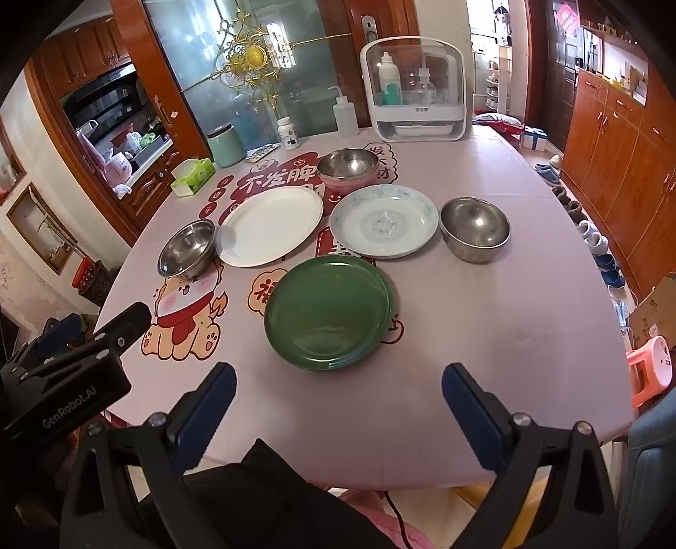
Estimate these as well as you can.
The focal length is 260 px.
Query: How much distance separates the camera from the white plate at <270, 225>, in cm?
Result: 49.1
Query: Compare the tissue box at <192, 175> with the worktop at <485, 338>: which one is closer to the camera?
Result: worktop
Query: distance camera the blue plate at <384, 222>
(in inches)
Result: 16.9
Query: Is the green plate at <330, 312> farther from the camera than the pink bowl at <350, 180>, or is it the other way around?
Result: pink bowl
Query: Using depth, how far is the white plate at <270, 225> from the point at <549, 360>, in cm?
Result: 53.0
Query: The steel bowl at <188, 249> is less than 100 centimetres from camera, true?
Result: yes
